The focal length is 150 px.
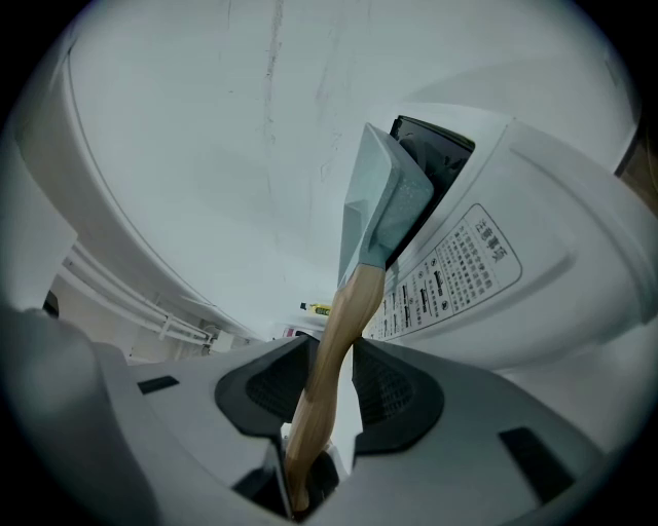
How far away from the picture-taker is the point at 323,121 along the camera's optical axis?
8.66 inches

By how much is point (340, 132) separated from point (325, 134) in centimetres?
2.9

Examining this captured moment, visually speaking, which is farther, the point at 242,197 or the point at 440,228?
the point at 242,197

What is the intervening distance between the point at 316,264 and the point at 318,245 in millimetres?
114

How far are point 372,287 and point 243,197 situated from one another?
43.6 centimetres

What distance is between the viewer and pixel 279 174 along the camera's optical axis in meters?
0.32

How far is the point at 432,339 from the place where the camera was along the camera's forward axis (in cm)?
6.5

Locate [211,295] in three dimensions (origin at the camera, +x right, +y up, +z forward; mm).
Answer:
(-1214, -332, 1301)

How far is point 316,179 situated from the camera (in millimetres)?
317

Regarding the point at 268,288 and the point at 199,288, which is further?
the point at 199,288

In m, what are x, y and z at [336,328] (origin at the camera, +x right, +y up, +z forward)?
(0.003, -0.046, 0.103)

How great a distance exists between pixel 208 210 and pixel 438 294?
625 millimetres

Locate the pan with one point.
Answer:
[386,207]

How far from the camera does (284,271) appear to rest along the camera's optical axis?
26.47 inches

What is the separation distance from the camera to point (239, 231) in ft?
1.63

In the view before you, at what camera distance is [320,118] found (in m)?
0.21

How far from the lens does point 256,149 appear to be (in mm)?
270

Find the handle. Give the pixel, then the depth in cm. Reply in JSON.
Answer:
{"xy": [340, 328], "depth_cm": 10.3}

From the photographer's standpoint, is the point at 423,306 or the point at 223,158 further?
the point at 223,158
